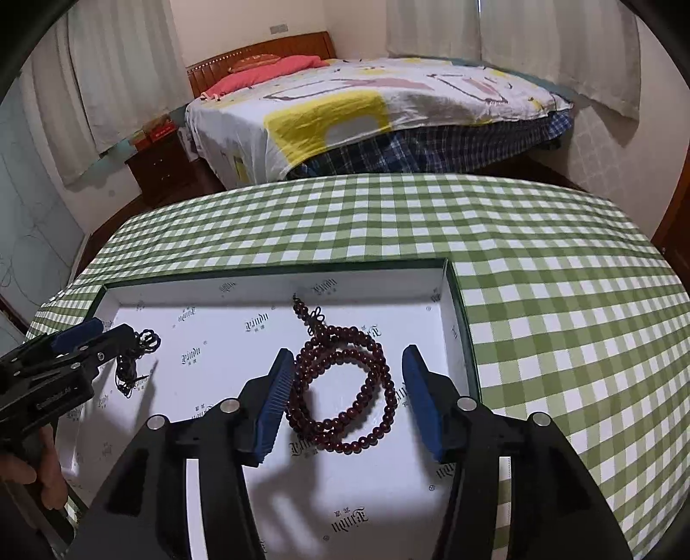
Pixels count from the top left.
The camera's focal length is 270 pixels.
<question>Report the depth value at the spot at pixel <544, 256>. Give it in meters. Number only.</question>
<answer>0.183</answer>
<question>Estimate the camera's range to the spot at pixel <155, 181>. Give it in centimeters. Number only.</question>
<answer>149.4</answer>
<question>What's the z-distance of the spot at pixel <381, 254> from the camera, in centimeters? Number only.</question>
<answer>21.2</answer>
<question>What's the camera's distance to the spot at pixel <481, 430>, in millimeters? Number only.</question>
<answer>62</answer>
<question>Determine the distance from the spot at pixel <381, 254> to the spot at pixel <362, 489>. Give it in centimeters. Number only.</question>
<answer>16.9</answer>
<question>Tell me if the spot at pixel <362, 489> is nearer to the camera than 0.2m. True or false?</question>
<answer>True.</answer>
